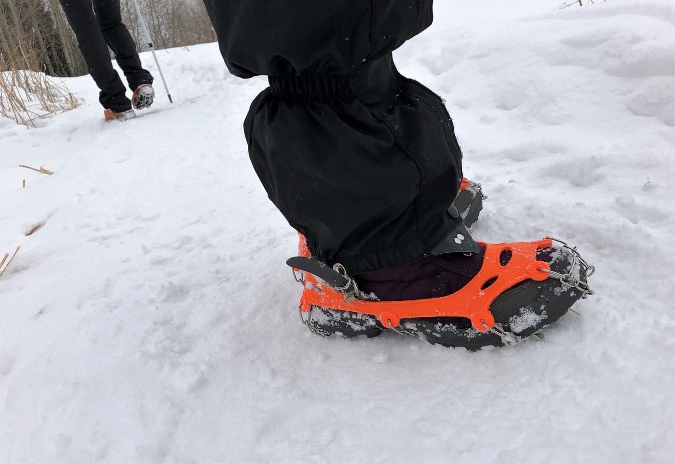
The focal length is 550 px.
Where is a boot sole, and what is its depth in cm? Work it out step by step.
Position in the image: (506, 310)
Edge pixels: (310, 324), (581, 295)
Span in the image = √((581 - 310)² + (324 - 295)²) = 273 px
Real span ≈ 25.8 cm
Depth = focal length · real span / span in the image = 550 · 25.8 / 273 = 52.0 cm
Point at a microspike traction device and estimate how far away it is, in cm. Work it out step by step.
Position in the image: (439, 305)
Edge pixels: (300, 308), (548, 275)
Span in the image = √((548 - 300)² + (308 - 275)²) = 250 px
Real span ≈ 24.5 cm
Depth = focal length · real span / span in the image = 550 · 24.5 / 250 = 53.9 cm
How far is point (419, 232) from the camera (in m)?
0.55
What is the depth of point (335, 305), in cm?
58.5
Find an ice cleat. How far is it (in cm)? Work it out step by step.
Position in the image: (462, 312)
Edge pixels: (300, 309), (589, 288)
Span in the image = √((589 - 300)² + (309 - 288)²) = 290 px
Real span ≈ 28.1 cm
Depth = focal length · real span / span in the image = 550 · 28.1 / 290 = 53.3 cm
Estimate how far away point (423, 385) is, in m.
0.52
